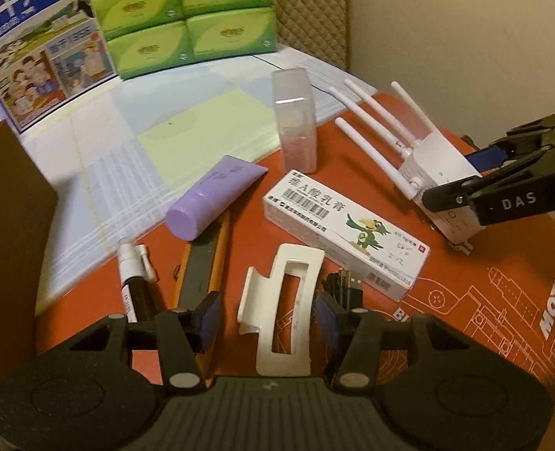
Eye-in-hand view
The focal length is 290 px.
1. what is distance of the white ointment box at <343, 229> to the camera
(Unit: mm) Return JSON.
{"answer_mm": 198}
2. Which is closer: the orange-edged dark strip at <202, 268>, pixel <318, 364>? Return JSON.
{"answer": "pixel <318, 364>"}
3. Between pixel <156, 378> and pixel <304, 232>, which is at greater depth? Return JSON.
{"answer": "pixel <304, 232>"}
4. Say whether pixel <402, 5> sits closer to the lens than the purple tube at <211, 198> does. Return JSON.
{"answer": false}
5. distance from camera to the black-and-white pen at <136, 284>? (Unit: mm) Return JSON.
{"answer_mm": 187}
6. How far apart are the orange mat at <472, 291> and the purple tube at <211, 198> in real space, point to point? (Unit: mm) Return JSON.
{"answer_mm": 216}
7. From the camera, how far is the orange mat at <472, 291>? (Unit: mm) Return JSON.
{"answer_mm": 190}
